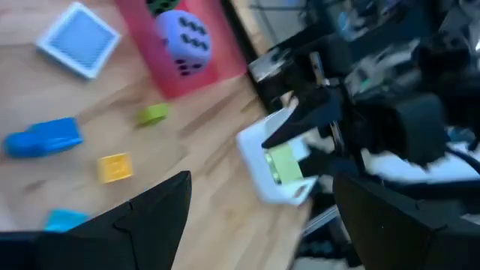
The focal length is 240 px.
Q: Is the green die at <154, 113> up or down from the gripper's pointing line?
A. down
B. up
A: A.
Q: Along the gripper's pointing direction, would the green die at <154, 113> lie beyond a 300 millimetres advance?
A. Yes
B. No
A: B.
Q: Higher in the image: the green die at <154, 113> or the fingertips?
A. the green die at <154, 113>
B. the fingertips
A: A.
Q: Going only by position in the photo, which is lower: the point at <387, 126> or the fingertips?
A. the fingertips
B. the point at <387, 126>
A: A.
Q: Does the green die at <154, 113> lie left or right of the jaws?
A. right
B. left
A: B.
